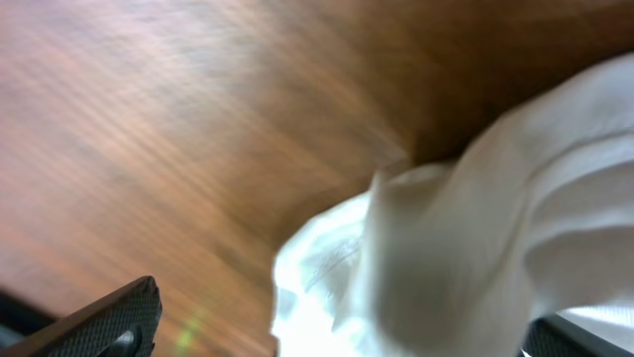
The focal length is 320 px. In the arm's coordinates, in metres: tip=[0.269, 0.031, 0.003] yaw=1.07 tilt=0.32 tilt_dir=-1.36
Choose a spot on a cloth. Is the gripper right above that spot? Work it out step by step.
Cloth: pixel (538, 249)
Going straight down, the gripper lands at: (326, 254)
Error right in the picture ≈ 0.053 m
Error up in the picture ≈ 0.027 m
Picture right, in the arm's axes = (cos(yaw), sin(yaw)) = (cos(1.07), sin(1.07)) = (0.480, 0.877)
Picture up, in the arm's axes = (-sin(yaw), cos(yaw)) = (-0.877, 0.480)
Move = error right * picture right + error up * picture up = 0.053 * (0.480, 0.877) + 0.027 * (-0.877, 0.480) = (0.002, 0.059) m
New position = tip + move = (0.269, 0.031) + (0.002, 0.059) = (0.271, 0.090) m
Length of the move = sqrt(0.002^2 + 0.059^2) = 0.059 m
Lined up (within 0.02 m)? 0.059 >= 0.02, so no
